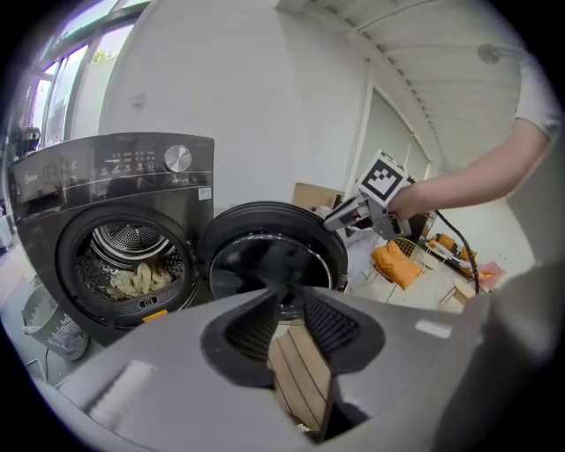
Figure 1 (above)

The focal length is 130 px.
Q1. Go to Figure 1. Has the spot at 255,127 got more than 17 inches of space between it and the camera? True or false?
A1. True.

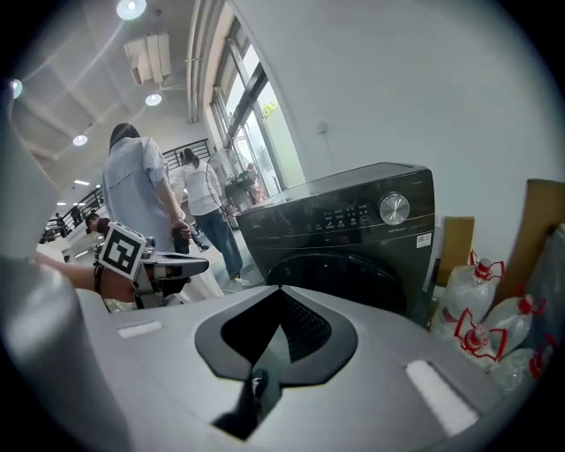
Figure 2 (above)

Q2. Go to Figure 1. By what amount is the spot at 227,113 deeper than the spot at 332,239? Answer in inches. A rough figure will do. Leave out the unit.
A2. 16

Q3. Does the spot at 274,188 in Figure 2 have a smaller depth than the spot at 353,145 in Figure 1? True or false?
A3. False.

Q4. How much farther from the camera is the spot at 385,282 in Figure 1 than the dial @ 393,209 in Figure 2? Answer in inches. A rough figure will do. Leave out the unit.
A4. 52

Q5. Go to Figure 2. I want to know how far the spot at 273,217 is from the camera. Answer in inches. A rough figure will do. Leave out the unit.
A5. 15

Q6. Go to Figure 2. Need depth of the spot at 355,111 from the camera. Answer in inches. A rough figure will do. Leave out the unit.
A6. 27

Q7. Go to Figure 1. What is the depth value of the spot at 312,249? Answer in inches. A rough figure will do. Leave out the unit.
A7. 12

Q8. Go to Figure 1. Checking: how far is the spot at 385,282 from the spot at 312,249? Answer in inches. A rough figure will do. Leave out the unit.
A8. 79

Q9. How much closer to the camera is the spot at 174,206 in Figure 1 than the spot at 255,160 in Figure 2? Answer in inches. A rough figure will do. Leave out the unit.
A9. 97

